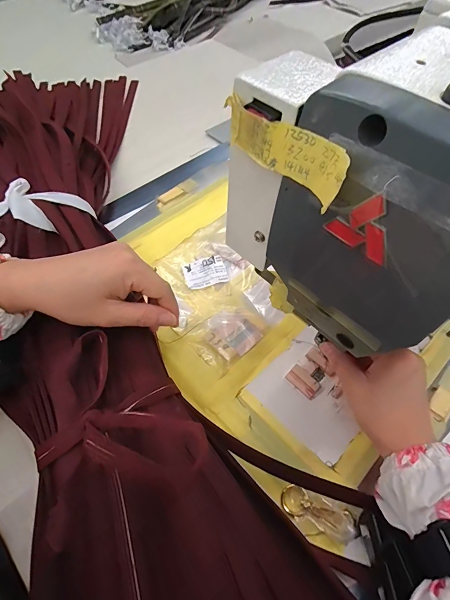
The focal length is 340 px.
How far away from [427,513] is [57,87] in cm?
92.4

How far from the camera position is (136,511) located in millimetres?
211

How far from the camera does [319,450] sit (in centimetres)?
30.1

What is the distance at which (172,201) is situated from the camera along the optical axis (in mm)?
473

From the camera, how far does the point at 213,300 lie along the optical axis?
37.9cm

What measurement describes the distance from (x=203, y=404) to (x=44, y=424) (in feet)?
0.439

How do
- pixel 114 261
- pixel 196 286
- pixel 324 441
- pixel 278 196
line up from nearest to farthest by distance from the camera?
pixel 278 196, pixel 114 261, pixel 324 441, pixel 196 286

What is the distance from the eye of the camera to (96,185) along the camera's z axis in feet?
1.522

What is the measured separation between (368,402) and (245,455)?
102 millimetres

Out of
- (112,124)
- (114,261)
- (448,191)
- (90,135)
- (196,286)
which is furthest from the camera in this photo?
(112,124)

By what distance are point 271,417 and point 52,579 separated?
19.6 centimetres

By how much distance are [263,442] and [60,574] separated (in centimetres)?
17.0

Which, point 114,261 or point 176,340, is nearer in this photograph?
point 114,261

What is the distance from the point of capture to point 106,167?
505mm

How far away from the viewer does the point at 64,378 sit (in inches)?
9.57

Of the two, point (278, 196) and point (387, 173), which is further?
point (278, 196)

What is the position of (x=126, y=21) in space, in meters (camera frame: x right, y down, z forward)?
(-0.301, -0.856, 1.033)

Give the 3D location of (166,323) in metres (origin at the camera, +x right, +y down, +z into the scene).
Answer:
(-0.049, 0.020, 0.280)

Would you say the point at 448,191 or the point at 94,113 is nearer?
the point at 448,191

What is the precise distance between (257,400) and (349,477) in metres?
0.099

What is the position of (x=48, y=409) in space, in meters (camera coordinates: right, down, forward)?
(-0.128, 0.079, 0.243)

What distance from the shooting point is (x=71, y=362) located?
0.246m

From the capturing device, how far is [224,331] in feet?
1.154
